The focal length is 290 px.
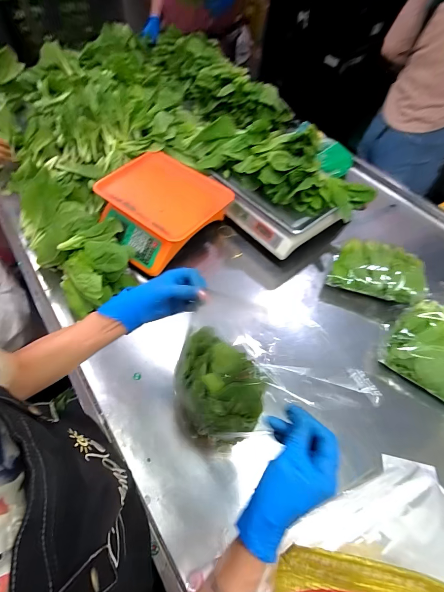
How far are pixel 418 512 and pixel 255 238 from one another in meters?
0.646

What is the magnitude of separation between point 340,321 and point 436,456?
31.8 cm

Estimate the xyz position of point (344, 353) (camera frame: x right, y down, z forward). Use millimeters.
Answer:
(280, 146, 711)

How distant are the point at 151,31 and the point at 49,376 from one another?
1849 millimetres

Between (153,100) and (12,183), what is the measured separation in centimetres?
54.4

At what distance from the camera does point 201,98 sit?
1211mm

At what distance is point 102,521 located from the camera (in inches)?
10.04

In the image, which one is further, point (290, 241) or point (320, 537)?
point (290, 241)

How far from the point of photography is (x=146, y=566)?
32.4cm

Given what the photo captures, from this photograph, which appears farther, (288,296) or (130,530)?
(288,296)

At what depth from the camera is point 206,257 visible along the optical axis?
2.661 feet

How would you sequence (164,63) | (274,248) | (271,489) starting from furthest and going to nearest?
(164,63) → (274,248) → (271,489)

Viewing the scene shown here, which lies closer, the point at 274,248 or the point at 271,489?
the point at 271,489

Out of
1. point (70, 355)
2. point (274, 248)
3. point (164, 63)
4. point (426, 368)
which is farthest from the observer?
point (164, 63)

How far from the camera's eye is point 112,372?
1.875ft

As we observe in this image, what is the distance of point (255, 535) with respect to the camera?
250mm

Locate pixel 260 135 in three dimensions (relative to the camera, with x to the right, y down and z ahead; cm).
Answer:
(8.6, -40.8, 80.8)

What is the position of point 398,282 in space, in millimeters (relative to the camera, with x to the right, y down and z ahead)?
(380, -19, 698)

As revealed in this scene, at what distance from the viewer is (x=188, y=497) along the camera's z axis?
465 mm

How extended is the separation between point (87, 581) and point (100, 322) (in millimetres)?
291

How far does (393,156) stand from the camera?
1198 millimetres

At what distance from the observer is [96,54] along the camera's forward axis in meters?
1.414

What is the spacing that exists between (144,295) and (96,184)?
49.6 cm
